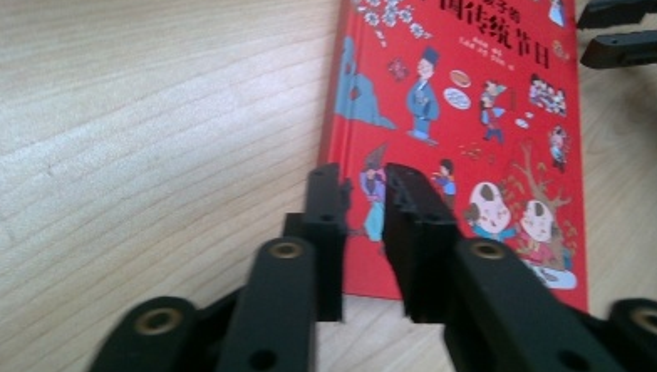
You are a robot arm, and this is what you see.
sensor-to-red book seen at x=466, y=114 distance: 18 cm
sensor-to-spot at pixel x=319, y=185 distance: 9 cm
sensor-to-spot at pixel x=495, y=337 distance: 6 cm
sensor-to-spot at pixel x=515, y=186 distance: 19 cm
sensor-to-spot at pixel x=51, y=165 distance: 11 cm
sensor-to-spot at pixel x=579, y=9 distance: 28 cm
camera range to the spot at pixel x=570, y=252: 21 cm
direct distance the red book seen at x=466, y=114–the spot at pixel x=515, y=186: 5 cm
